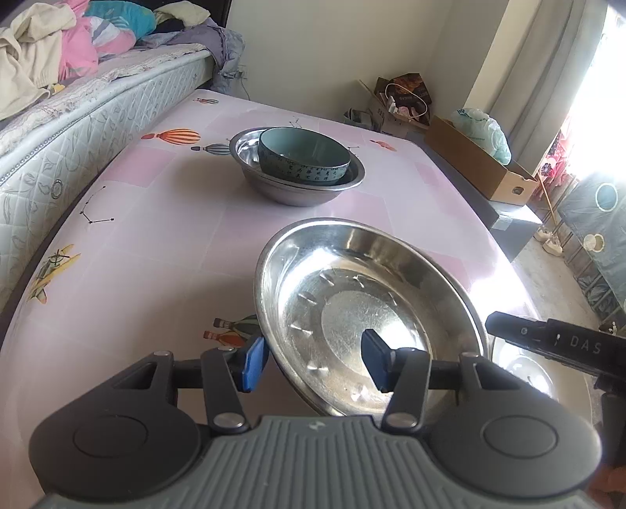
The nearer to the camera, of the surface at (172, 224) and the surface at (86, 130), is the surface at (172, 224).
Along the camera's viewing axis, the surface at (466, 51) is forty-four inches out.
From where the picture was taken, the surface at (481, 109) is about forty-seven inches away.
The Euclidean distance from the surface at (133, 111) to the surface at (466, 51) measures sixty-four inches.
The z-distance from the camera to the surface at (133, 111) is twenty-seven inches.
